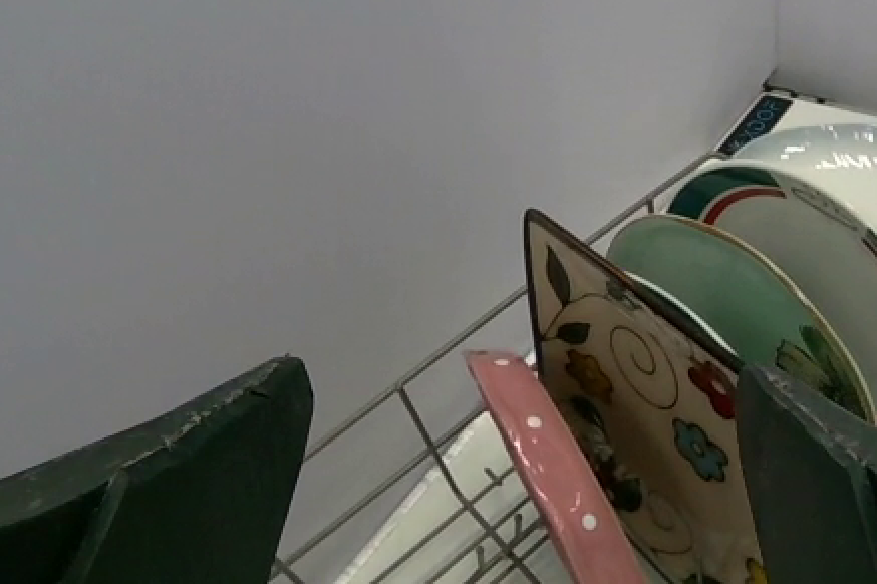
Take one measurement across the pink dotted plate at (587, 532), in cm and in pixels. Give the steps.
Physical span ≈ 2.7 cm
Edges: (550, 535), (609, 505)
Span in pixels = √((609 - 550)² + (535 - 505)²) = 66 px
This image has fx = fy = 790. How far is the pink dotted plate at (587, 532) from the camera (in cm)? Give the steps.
Depth = focal length × physical span / span in pixels = 790 × 2.7 / 66 = 32.3 cm
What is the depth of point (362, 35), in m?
0.413
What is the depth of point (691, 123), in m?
0.744
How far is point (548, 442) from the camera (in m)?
0.332
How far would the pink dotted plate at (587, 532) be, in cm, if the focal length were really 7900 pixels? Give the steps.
Depth = focal length × physical span / span in pixels = 7900 × 2.7 / 66 = 323.2 cm
